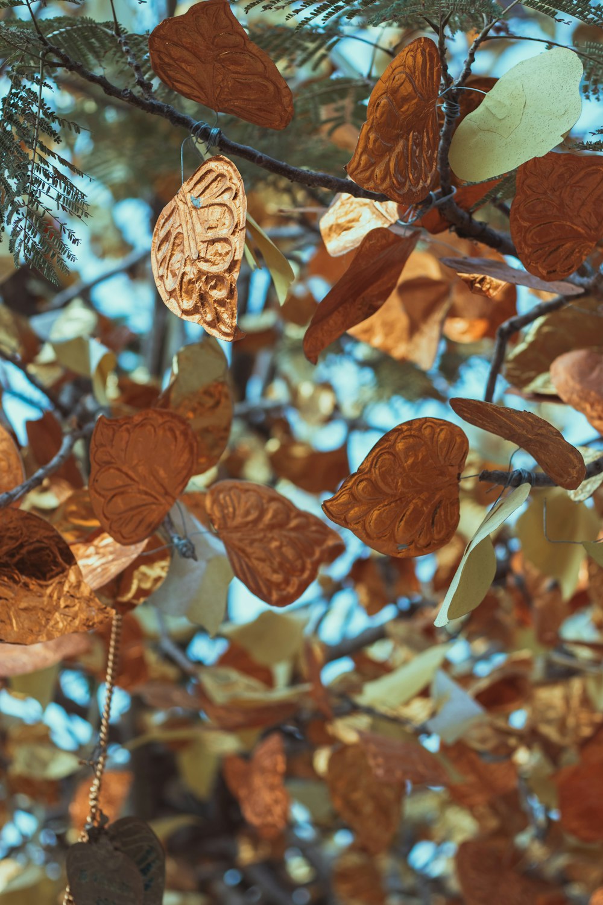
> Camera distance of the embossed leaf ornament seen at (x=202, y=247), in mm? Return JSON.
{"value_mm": 509}
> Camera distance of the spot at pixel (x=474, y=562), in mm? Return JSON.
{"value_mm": 522}
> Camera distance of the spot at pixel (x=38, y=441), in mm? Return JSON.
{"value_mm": 727}
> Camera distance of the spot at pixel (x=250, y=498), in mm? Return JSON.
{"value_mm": 630}
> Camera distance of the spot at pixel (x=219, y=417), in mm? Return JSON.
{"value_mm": 669}
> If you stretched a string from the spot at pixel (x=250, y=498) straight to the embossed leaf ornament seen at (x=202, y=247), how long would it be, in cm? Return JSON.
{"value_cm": 16.2}
